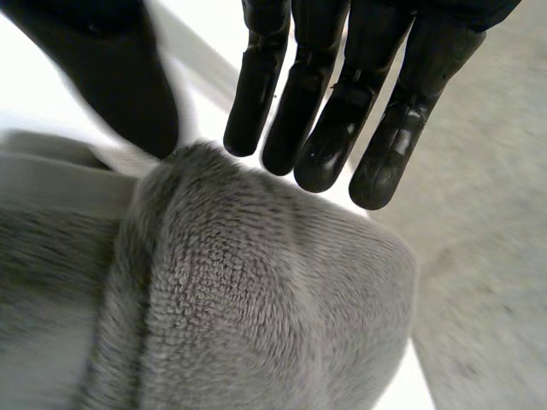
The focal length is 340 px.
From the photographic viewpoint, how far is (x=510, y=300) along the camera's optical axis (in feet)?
1.803

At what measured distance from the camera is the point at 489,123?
629mm

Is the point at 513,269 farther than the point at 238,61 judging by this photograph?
Yes

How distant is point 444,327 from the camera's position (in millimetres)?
594

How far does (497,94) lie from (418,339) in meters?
0.484

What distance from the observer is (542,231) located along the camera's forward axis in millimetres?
547

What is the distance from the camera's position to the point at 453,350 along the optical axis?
578 millimetres

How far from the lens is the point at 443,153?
26.16 inches

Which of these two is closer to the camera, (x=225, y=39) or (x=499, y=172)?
(x=225, y=39)

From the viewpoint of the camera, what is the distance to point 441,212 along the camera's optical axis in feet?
2.104

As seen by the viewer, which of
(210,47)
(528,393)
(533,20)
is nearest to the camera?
(210,47)

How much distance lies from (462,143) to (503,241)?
19.7 centimetres

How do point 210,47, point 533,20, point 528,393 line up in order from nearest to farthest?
point 210,47
point 528,393
point 533,20

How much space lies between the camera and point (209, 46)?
390 millimetres

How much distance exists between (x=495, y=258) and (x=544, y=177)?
0.518 feet

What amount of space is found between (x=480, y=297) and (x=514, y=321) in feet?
0.182

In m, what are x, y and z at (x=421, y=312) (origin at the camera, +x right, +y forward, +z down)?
(0.280, 0.620, 0.204)

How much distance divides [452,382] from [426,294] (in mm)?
148

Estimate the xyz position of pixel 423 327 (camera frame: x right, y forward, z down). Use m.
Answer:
(0.281, 0.613, 0.230)

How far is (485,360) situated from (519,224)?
234mm

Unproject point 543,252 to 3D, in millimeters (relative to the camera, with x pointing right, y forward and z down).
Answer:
(442, 540, 81)

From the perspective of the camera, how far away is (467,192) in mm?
623

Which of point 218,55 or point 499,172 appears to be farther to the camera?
point 499,172
